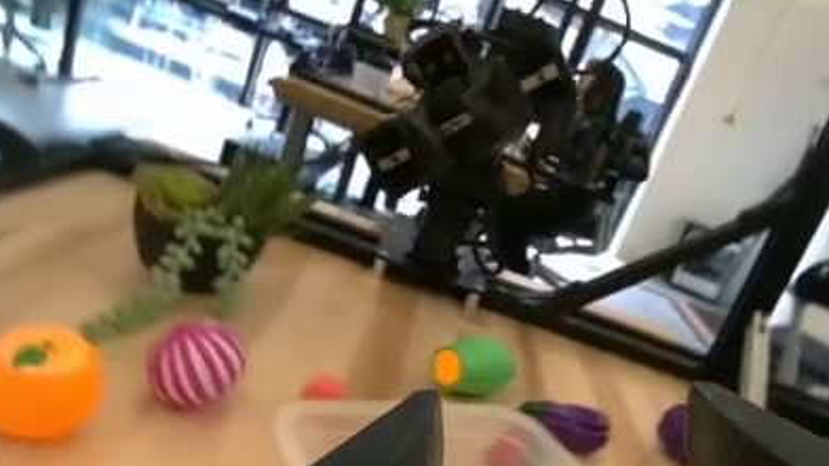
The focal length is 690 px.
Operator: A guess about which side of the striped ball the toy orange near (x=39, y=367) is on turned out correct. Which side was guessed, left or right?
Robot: Left.
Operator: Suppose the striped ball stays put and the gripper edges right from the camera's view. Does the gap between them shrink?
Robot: No.
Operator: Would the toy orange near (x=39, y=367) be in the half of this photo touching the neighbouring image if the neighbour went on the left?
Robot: Yes.
